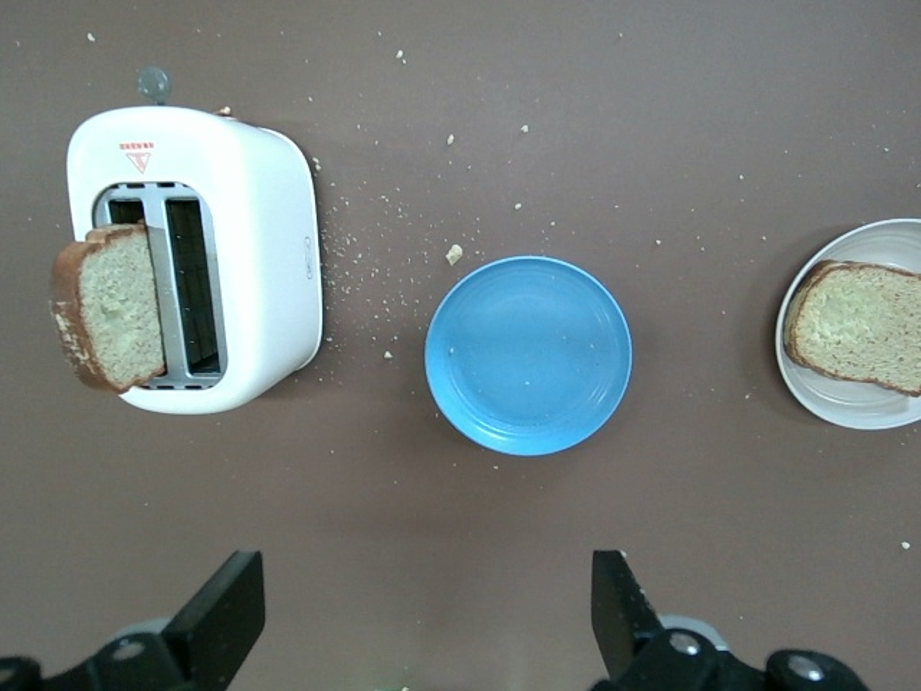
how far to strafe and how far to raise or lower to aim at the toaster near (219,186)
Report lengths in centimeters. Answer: The sideways and vertical offset from the gripper's axis to the toaster near (219,186) is 15.9 centimetres to the left and 15.6 centimetres up.
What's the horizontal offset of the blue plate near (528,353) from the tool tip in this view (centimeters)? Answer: The lateral shift required before the jaws line up with the blue plate near (528,353) is 7.2 centimetres to the right.
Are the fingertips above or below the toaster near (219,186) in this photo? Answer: The fingertips appear below the toaster near (219,186) in the photo.
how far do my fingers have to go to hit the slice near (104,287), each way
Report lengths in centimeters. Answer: The move that takes the tool tip to the slice near (104,287), in its own frame, is 22.0 centimetres to the left, 8.7 centimetres up and 19.6 centimetres forward.
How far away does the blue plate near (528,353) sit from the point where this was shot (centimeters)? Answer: The distance from the camera to the blue plate near (528,353) is 55.4 centimetres.
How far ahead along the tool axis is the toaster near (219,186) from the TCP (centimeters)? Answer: Projected onto the approach axis, the distance from the fingertips to the toaster near (219,186) comes to 23.1 centimetres.
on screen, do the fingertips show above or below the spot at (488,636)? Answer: The fingertips appear above the spot at (488,636) in the photo.
